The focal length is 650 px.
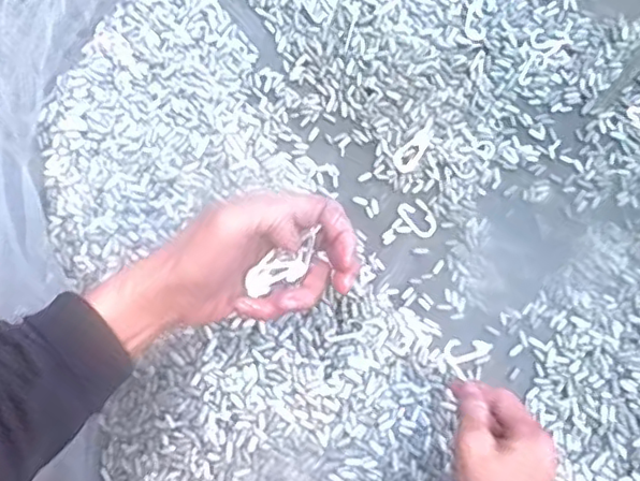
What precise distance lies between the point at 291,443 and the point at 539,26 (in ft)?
1.430

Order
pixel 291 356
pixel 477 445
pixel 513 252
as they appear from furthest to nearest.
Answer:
pixel 513 252 > pixel 291 356 > pixel 477 445

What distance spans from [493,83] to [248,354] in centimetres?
32.7

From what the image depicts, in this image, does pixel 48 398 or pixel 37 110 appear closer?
pixel 48 398

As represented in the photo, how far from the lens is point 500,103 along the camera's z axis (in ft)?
1.962

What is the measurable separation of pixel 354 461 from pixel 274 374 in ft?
0.290

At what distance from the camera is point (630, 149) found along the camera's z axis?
1.949 feet

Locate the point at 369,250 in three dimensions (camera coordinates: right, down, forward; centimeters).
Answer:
(4.3, 0.9, 56.9)

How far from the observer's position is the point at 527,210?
0.585m

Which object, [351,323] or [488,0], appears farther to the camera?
[488,0]

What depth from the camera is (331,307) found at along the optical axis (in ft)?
1.770

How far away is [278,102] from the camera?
1.957ft

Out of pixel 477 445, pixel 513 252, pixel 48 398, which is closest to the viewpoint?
pixel 48 398

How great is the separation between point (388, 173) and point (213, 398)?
0.801ft

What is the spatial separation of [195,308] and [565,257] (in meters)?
0.343

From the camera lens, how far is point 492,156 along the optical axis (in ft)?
1.938

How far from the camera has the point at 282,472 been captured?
0.474 meters

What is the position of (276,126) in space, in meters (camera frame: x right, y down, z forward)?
(-0.039, -0.103, 0.590)

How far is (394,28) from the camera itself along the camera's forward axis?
1.931 ft

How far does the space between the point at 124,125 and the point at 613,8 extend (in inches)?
18.61

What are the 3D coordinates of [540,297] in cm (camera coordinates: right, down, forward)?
(18.9, 4.9, 56.2)

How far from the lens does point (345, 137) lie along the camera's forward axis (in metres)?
0.593

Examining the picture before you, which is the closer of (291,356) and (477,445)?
(477,445)
